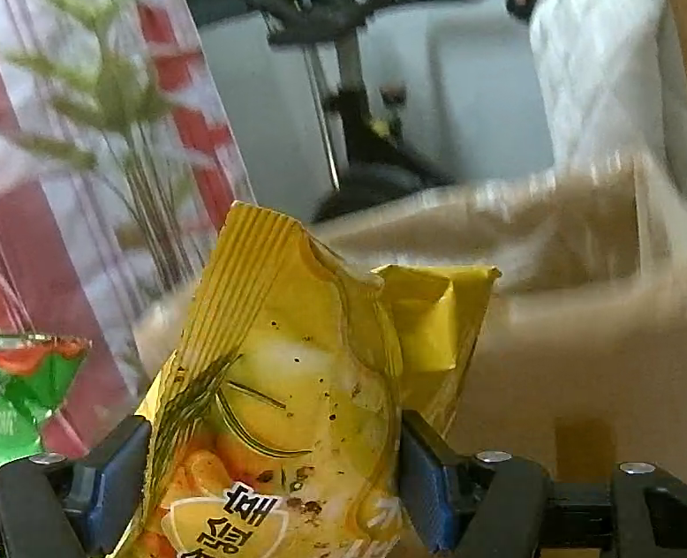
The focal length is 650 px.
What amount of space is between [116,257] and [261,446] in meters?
1.11

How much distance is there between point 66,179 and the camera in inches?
42.29

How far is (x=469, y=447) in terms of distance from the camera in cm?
31.8

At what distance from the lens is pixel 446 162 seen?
170.9 centimetres

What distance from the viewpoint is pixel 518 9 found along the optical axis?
1.07 meters

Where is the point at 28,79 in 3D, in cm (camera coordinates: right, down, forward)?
(-53.5, -34.6, 101.0)

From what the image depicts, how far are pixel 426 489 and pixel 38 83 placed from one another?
44.39 inches

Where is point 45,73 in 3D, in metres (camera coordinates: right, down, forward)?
(-0.512, -0.359, 1.031)

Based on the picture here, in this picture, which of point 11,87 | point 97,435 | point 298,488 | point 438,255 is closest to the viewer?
point 298,488

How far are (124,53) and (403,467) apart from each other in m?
1.18

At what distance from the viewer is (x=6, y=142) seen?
0.99m

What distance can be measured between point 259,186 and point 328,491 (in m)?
1.72

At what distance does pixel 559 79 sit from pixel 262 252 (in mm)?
888

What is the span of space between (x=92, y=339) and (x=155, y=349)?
83.6 centimetres

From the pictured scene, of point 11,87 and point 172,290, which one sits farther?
point 172,290

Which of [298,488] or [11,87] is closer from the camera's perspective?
[298,488]

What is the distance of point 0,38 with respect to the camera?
3.172 feet

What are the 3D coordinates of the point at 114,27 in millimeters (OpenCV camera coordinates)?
(-415, -466, 1110)

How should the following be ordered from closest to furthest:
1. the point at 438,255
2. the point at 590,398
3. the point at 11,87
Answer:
the point at 590,398 → the point at 438,255 → the point at 11,87

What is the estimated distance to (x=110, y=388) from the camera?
1.16 m

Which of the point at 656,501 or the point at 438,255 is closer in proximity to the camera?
the point at 656,501

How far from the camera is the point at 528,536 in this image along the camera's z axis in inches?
2.93

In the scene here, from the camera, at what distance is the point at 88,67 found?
1085 millimetres
